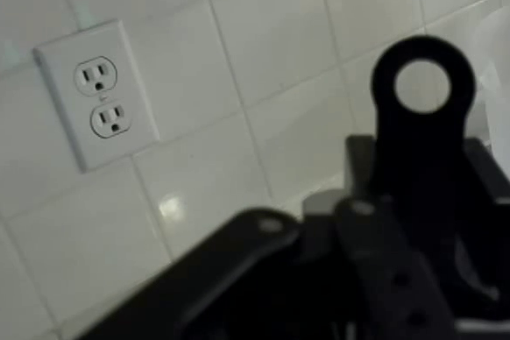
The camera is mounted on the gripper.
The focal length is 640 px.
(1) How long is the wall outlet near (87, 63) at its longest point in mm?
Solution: 111 millimeters
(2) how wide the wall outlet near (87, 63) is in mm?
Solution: 69 millimeters
